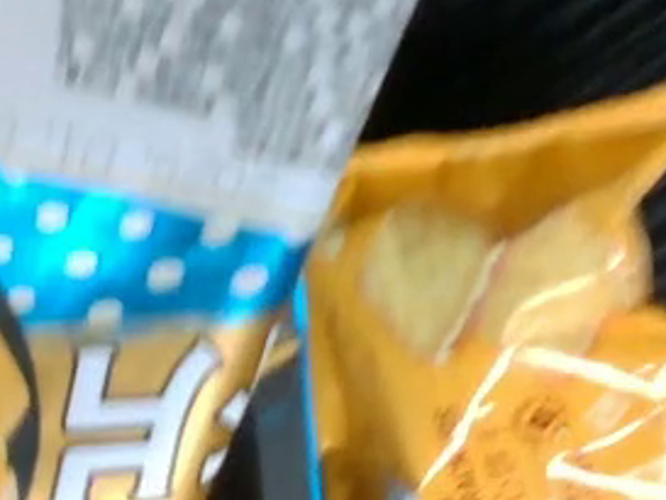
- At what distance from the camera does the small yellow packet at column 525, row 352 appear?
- Somewhere near 20.2cm.
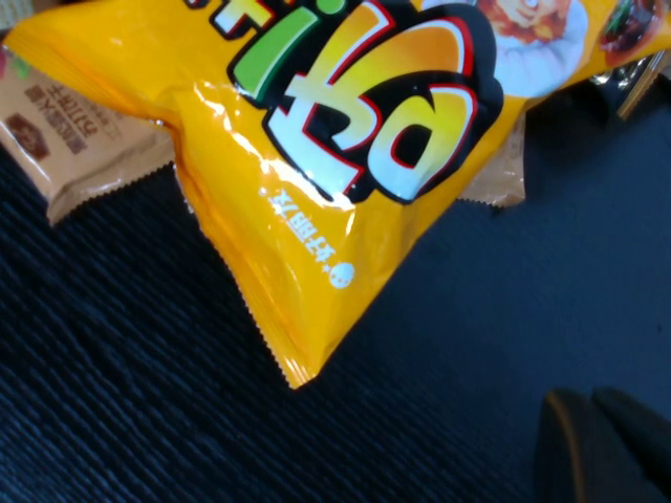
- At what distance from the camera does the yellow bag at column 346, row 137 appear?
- Somewhere near 21.4cm.
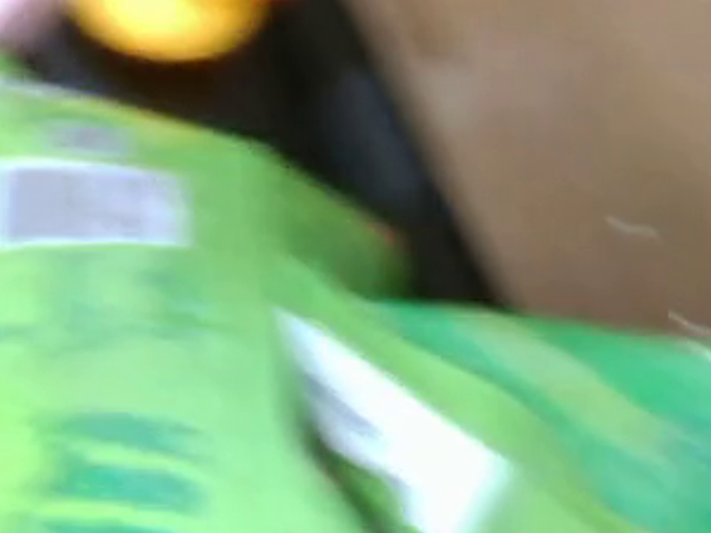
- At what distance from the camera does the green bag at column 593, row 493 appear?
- Somewhere near 24.1cm.
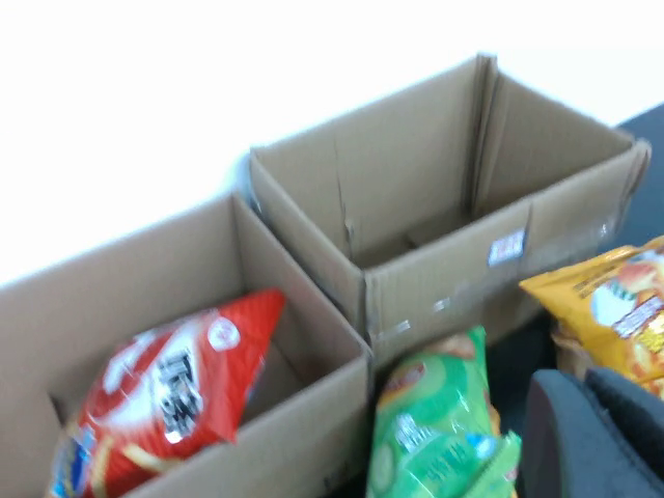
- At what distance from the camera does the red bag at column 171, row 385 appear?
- Somewhere near 43.0cm.
